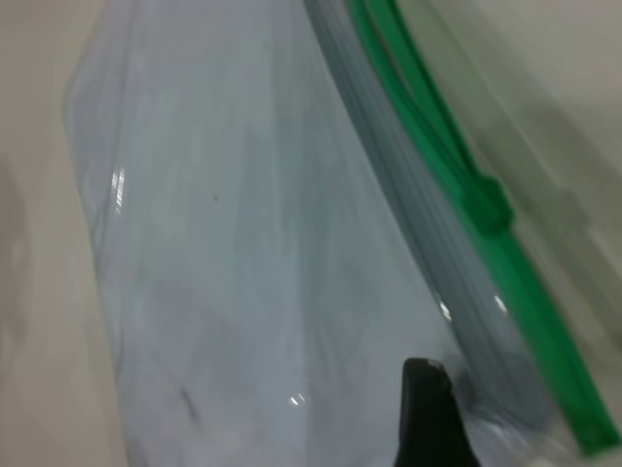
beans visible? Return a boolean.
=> false
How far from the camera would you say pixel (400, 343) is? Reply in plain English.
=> It's about 17.2 centimeters away.
